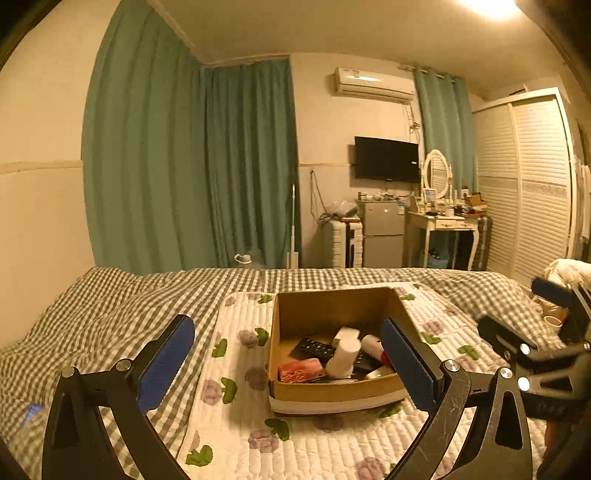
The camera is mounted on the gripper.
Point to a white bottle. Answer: (343, 356)
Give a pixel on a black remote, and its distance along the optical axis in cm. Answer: (314, 347), 39.0 cm
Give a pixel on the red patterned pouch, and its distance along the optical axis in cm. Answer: (300, 370), 33.7 cm
